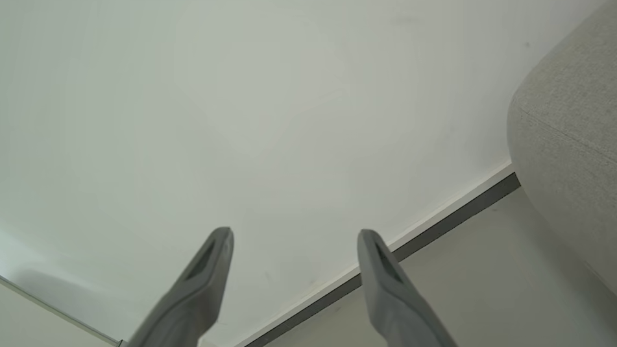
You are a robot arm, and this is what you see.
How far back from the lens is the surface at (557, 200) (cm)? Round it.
33

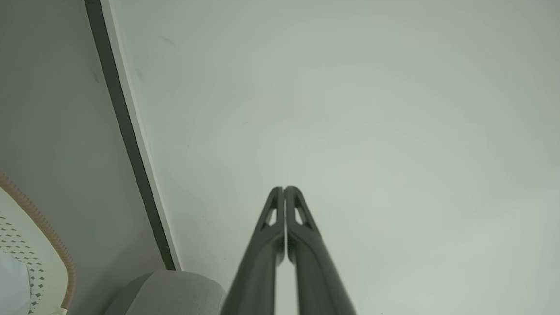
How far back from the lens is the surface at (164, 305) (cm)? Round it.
58

